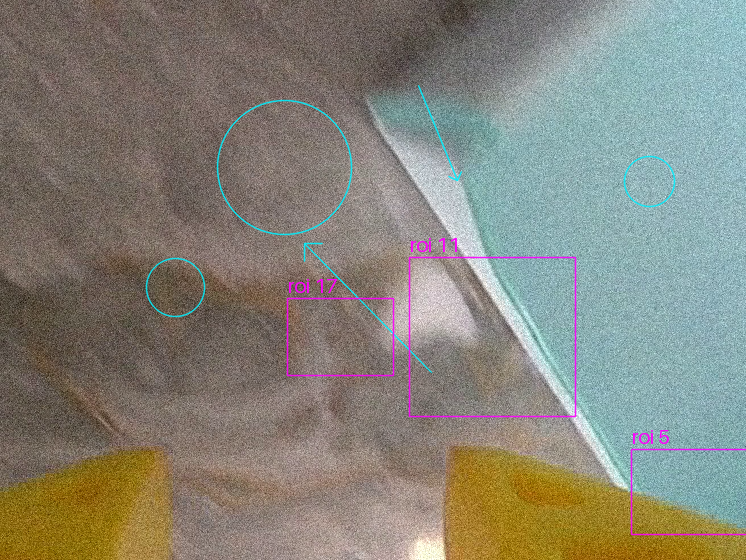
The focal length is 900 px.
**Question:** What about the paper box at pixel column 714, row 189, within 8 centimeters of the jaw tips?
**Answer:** no

